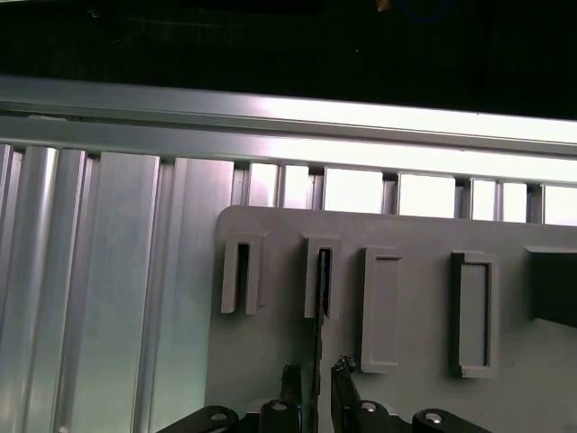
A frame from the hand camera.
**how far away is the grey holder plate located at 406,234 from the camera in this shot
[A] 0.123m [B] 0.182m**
B

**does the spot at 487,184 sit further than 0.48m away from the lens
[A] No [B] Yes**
A

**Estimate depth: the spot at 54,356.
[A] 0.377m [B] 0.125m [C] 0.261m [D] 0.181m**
D

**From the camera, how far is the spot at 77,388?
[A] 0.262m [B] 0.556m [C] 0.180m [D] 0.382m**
C

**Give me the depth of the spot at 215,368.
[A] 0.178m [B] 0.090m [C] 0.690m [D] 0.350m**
A

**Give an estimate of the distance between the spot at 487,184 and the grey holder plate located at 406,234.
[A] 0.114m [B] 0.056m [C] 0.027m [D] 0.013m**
B

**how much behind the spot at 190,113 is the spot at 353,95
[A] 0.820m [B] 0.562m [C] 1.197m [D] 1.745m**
A

